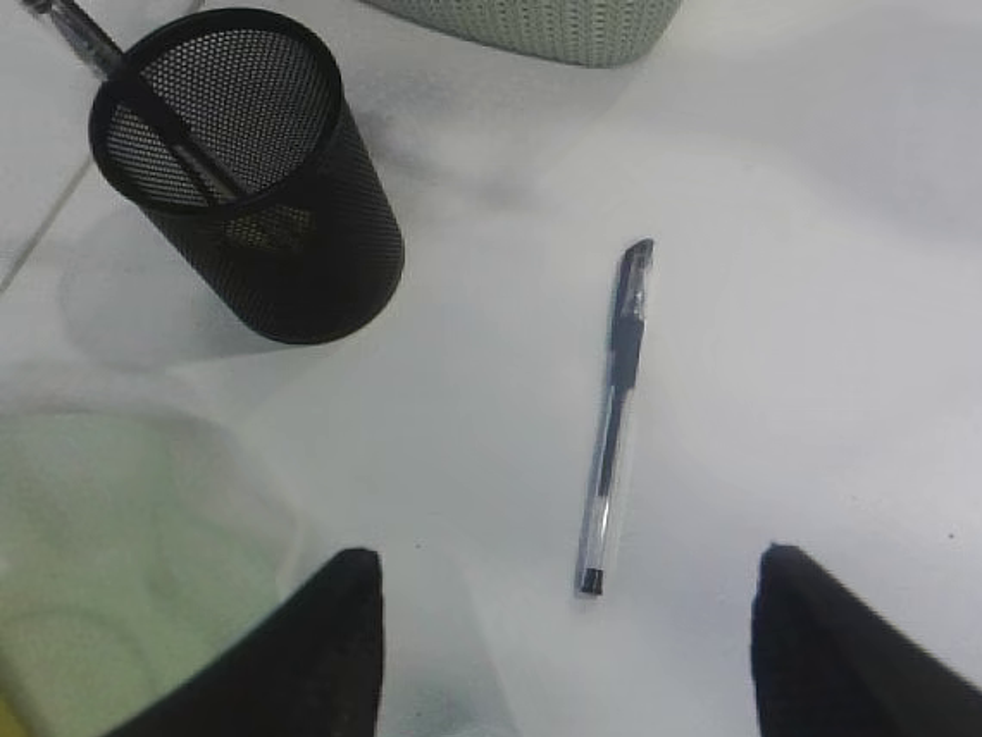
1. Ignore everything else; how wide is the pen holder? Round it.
8 centimetres
